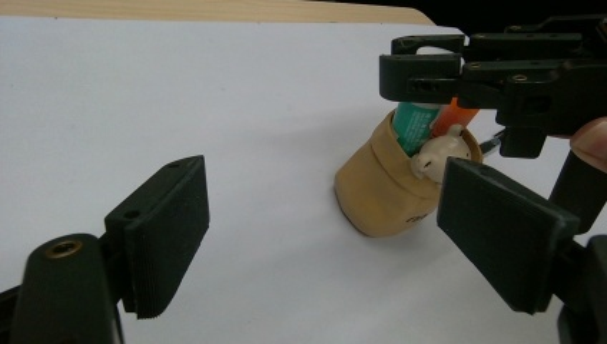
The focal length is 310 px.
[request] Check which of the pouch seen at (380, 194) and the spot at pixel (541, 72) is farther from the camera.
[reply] pouch seen at (380, 194)
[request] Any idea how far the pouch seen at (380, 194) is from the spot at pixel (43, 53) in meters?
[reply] 0.288
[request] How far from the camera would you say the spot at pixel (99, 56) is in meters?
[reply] 0.266
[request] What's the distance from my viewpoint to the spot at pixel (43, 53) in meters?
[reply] 0.250
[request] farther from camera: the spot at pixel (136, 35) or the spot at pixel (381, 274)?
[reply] spot at pixel (136, 35)
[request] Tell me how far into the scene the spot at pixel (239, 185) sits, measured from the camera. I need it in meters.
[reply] 0.234
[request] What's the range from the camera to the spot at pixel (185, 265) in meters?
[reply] 0.085
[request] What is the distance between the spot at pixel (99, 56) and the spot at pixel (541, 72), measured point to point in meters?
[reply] 0.312
